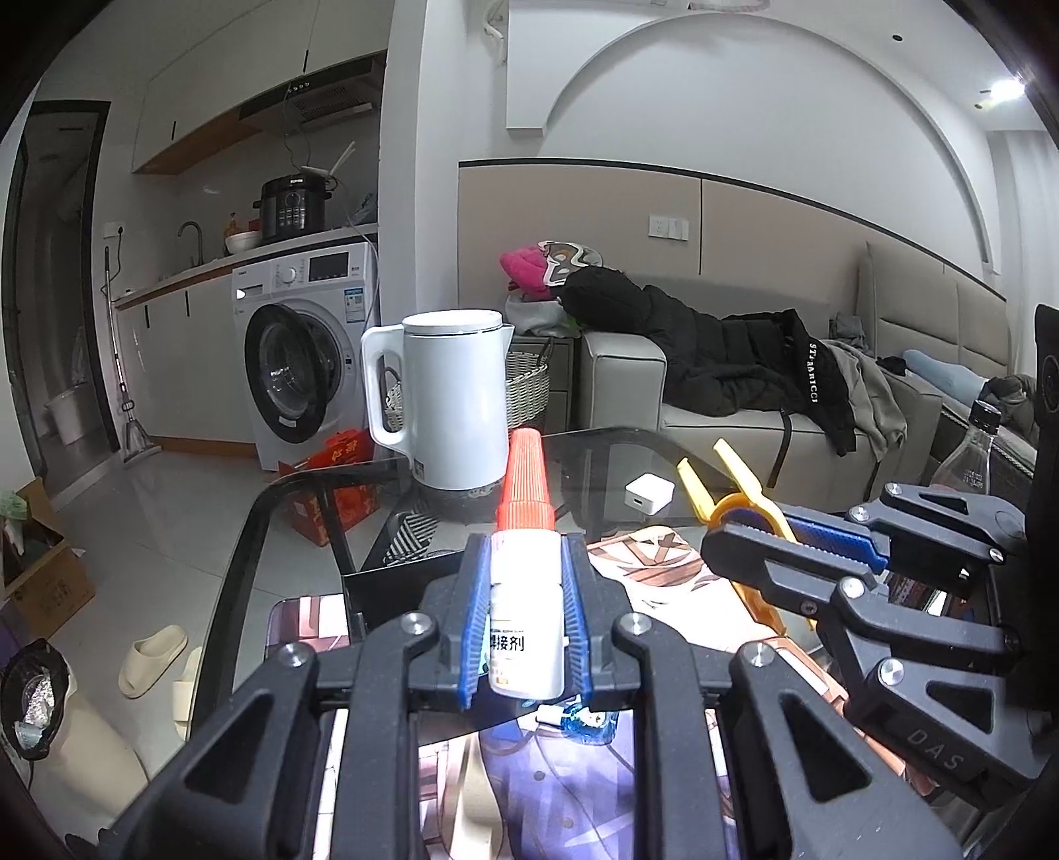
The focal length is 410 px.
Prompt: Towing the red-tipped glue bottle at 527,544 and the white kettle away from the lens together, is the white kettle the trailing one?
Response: No.

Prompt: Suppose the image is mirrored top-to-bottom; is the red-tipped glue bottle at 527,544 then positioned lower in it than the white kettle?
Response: No.

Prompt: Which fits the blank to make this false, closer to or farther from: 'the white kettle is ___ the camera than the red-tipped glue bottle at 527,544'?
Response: Closer to.

